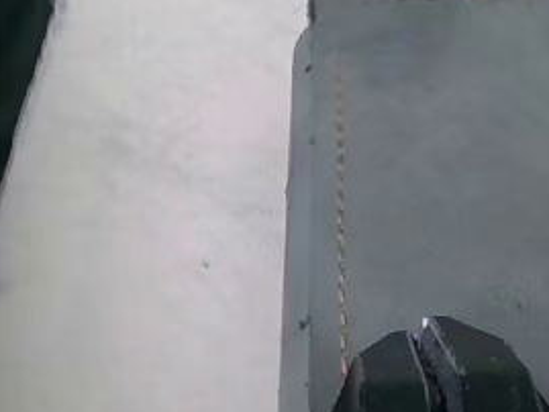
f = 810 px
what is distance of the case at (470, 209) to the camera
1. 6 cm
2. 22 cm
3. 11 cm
3
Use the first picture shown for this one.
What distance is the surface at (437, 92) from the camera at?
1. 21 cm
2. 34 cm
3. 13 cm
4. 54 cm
3
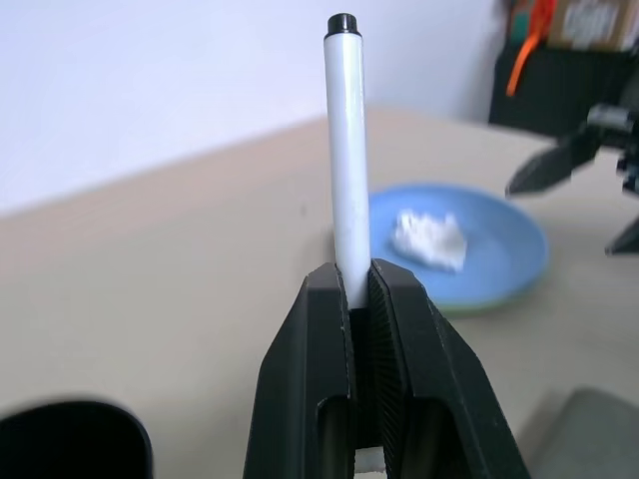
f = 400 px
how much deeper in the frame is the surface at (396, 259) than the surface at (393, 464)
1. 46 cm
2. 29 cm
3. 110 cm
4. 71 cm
2
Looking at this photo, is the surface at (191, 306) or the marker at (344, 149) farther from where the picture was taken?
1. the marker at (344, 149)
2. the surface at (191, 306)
2
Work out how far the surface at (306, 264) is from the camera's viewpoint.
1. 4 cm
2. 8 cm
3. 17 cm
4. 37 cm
4
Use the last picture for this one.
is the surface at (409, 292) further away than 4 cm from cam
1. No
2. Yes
2
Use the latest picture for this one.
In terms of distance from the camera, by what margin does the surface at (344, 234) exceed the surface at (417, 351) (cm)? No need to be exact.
3 cm.
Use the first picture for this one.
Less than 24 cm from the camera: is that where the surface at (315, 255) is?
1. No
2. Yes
2
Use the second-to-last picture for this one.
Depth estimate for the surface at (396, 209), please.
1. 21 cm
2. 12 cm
2
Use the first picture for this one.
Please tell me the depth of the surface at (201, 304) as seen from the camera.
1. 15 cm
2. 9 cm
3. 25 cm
1
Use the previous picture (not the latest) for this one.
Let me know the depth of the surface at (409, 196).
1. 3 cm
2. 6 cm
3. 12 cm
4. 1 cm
3
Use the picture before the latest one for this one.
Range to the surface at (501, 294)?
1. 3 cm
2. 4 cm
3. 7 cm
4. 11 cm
4
